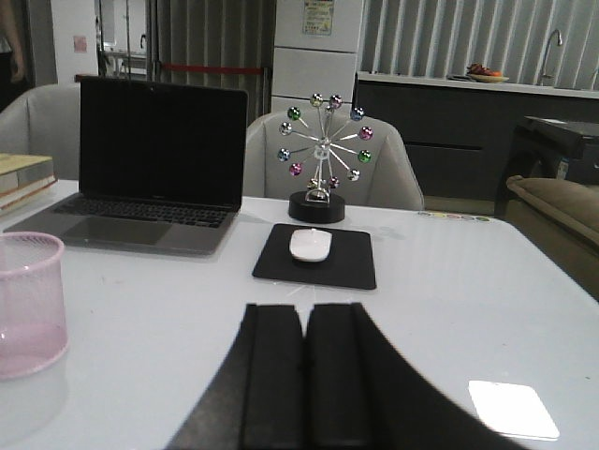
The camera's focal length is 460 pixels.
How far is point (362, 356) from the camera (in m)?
0.09
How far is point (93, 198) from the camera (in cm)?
82.4
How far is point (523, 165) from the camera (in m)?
2.02
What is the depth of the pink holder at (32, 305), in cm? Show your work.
Actual span ~ 12.8 cm
Edge pixels: (33, 232), (33, 372)
Span in pixels = 372 - 232 = 140 px
Depth = focal length * actual span / span in pixels = 460 * 12.8 / 140 = 42.1 cm
